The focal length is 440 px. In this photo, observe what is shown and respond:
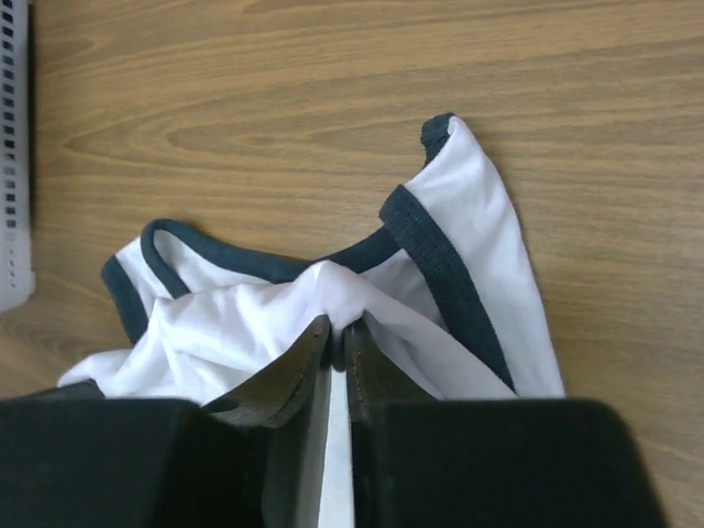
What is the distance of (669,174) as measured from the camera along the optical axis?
5.94 inches

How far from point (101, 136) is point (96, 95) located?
31mm

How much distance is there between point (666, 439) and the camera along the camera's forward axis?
156 mm

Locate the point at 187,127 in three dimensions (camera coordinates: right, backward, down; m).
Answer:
(-0.104, -0.269, -0.087)

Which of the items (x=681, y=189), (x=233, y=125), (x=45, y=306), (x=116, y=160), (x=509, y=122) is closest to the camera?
(x=681, y=189)

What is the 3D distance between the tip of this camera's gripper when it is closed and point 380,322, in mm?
17

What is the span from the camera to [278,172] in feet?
0.77

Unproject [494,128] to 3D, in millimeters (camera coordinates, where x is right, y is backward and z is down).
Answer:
(58, -179, -57)

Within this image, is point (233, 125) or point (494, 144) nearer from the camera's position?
point (494, 144)

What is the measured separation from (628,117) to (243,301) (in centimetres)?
17.3

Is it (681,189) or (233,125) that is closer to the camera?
(681,189)

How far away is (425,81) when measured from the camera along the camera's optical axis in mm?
192

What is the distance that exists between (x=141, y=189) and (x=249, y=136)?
10.2cm

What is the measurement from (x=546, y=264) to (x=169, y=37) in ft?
0.85

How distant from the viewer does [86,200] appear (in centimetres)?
32.9

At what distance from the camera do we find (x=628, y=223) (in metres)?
0.16

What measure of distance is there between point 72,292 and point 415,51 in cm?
31.9

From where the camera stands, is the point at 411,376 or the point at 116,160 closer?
the point at 411,376

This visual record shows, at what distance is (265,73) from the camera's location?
0.24 m

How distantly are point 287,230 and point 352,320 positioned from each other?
0.11 meters

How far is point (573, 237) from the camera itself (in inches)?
6.58

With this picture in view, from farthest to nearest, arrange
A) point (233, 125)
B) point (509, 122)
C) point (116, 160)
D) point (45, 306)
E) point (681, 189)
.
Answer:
point (45, 306) > point (116, 160) > point (233, 125) > point (509, 122) > point (681, 189)

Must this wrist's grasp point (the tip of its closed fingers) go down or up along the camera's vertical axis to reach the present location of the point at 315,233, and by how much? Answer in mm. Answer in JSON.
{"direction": "up", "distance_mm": 36}

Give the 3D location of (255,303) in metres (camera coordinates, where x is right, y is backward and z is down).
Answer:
(-0.045, -0.197, 0.016)

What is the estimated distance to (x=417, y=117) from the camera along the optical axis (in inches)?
7.68

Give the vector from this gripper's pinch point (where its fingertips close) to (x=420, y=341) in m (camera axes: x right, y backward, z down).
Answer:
(0.030, -0.014, 0.009)

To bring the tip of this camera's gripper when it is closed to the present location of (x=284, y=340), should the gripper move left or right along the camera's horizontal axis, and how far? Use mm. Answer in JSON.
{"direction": "left", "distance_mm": 25}
